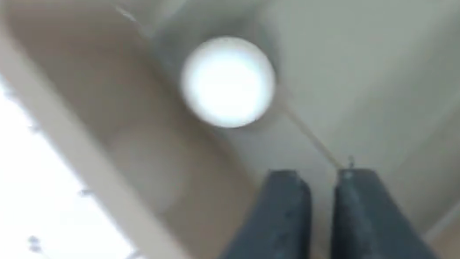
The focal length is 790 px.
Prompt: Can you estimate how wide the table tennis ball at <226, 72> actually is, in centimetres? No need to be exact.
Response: About 4 centimetres, judging by the image.

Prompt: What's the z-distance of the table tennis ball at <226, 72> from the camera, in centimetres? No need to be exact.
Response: I'd say 31 centimetres.

